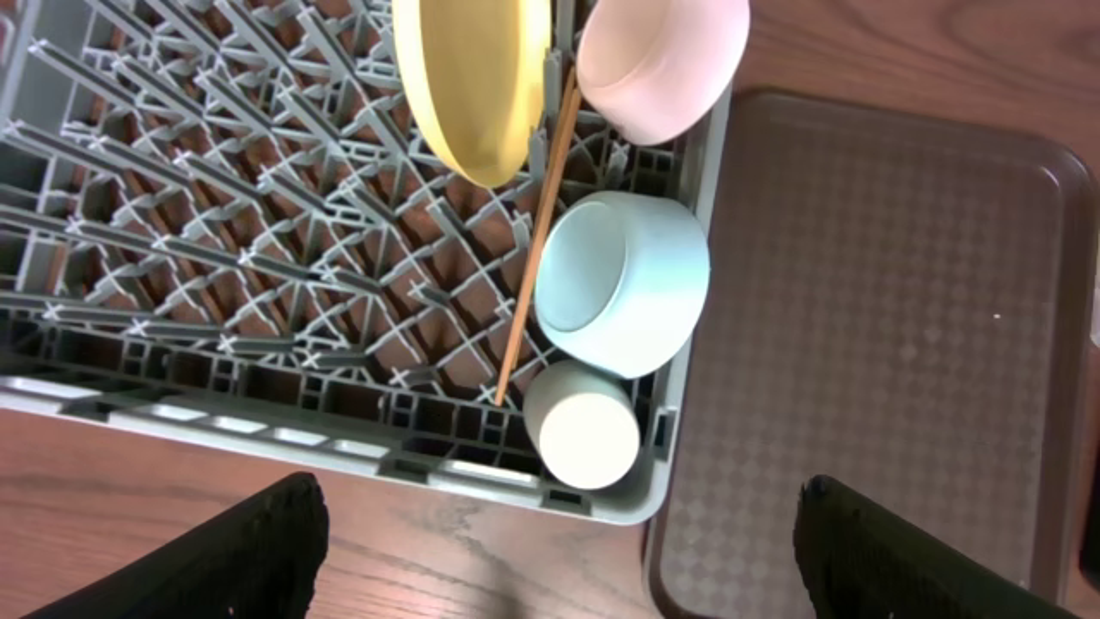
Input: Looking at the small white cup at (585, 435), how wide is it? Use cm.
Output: about 6.0 centimeters
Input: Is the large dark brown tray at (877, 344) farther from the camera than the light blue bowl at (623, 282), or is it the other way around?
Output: the large dark brown tray
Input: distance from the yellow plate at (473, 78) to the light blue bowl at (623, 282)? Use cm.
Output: about 16.7 centimeters
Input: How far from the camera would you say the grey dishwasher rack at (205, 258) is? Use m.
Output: about 0.408 meters
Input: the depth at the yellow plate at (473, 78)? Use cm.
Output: about 35.4 centimeters
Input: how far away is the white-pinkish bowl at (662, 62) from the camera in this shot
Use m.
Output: about 0.325 meters
